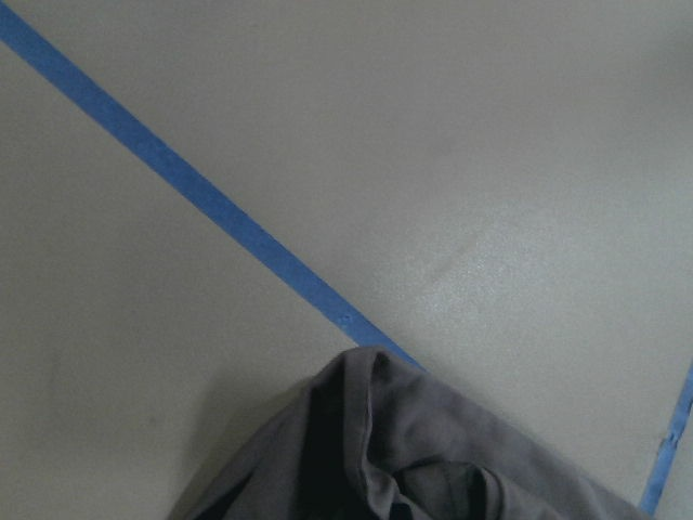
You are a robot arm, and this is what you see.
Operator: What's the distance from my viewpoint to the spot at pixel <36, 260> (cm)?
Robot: 15.7 cm
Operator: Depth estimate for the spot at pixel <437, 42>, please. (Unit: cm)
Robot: 23.1 cm
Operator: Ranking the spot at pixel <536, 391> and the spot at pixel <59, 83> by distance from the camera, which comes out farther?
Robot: the spot at pixel <536, 391>
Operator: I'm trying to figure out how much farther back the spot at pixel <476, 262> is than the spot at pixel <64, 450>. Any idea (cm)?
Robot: 6.7 cm
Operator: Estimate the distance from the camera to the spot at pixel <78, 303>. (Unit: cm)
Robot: 15.9 cm
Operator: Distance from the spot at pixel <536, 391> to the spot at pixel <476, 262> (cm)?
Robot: 6.2 cm
